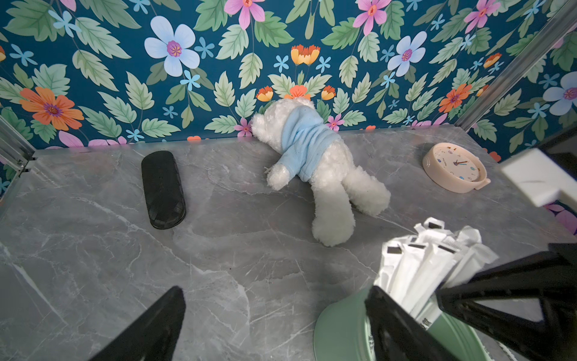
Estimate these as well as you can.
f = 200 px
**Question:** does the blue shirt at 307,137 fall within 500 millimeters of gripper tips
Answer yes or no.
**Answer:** yes

